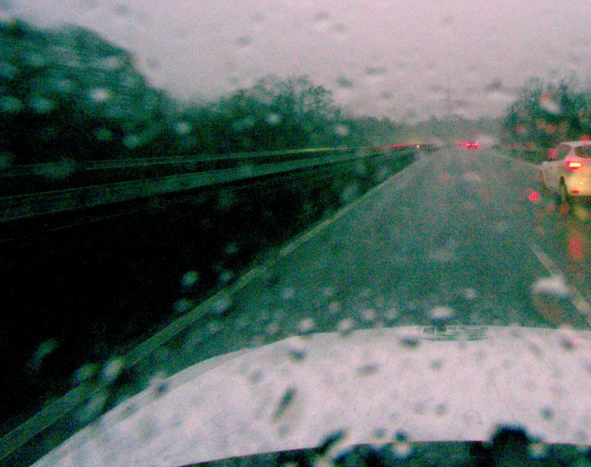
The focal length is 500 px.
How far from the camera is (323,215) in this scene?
10.9 metres

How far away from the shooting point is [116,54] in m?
35.2

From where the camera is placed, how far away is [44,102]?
2940 cm

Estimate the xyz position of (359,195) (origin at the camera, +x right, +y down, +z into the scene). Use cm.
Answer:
(181, -102, 1431)

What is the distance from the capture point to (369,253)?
23.2 ft

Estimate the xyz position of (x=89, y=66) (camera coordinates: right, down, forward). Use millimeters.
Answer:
(-11438, -9714, 32363)

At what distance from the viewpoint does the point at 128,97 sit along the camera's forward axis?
3470cm

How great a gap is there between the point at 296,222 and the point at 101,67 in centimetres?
2898

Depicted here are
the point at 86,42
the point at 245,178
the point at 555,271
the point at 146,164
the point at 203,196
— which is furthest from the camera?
the point at 86,42

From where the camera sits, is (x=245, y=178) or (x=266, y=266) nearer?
(x=266, y=266)

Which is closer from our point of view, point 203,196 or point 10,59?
point 203,196

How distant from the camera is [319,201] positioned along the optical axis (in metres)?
12.7

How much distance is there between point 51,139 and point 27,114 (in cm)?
206

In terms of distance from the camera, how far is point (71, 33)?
33535mm

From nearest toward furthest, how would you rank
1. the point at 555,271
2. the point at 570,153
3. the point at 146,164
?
1. the point at 555,271
2. the point at 146,164
3. the point at 570,153

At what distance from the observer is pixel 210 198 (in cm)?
848

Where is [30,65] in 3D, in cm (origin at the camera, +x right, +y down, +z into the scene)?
(-1207, -809, 2737)

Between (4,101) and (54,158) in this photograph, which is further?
(54,158)

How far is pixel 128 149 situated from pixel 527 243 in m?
32.4

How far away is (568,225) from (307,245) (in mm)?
5186

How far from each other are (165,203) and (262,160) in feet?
9.17

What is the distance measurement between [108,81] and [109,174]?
1139 inches

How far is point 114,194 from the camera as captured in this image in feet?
23.0
